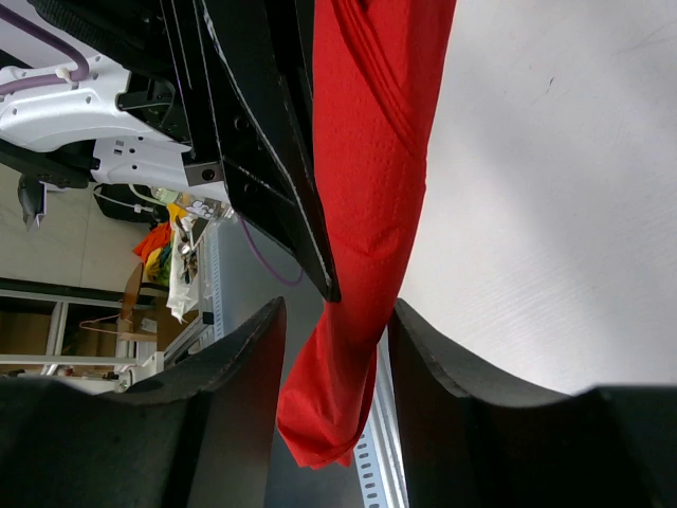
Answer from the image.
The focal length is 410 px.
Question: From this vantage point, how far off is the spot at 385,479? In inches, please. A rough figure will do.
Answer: 19 in

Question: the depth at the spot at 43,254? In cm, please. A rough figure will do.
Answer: 239 cm

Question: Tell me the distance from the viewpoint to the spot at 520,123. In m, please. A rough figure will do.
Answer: 0.43 m

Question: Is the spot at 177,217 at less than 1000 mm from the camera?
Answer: No

